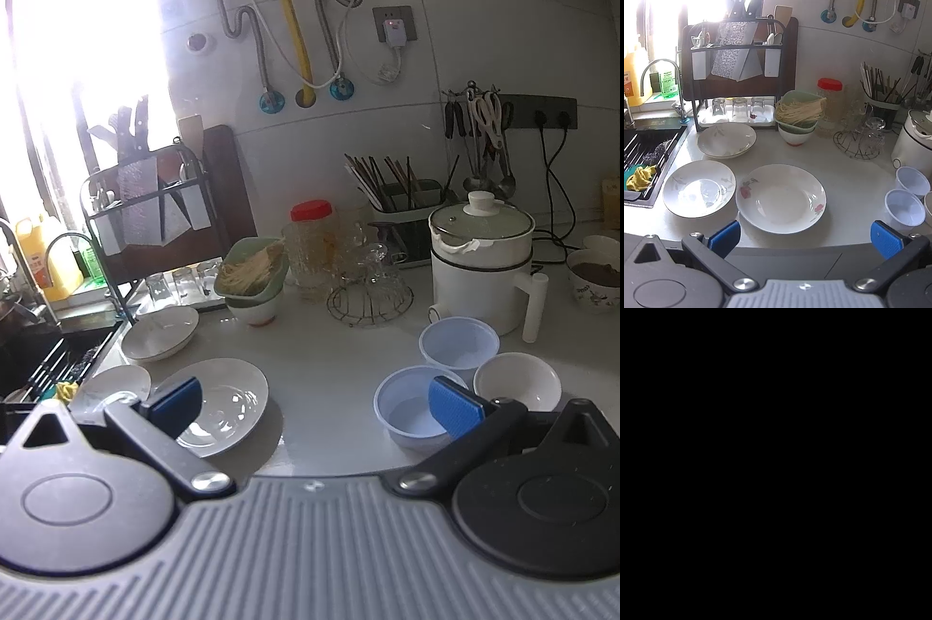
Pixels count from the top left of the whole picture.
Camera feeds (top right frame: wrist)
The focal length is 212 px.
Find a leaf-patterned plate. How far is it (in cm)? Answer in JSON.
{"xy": [699, 189], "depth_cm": 48.0}
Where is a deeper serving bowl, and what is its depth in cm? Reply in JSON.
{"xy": [727, 140], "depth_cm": 63.6}
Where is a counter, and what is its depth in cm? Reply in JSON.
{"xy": [856, 177], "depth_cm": 60.2}
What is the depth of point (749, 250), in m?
0.399
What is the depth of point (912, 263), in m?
0.075
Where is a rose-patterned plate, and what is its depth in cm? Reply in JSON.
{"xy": [782, 198], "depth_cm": 49.6}
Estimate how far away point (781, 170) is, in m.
0.531
